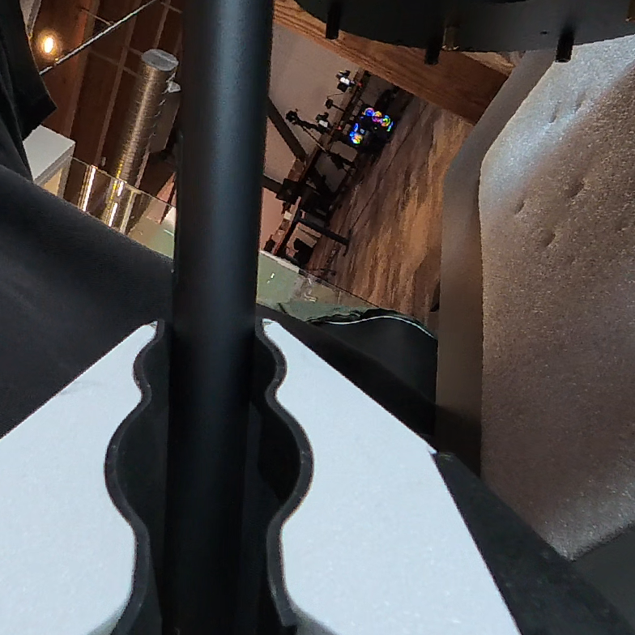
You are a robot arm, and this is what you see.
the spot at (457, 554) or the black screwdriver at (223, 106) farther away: the black screwdriver at (223, 106)
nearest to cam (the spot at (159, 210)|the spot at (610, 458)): the spot at (610, 458)
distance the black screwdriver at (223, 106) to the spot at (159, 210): 4.751 metres
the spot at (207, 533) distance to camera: 0.126 metres
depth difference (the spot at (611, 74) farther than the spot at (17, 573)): 0.262 metres
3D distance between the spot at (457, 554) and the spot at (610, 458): 0.129 metres
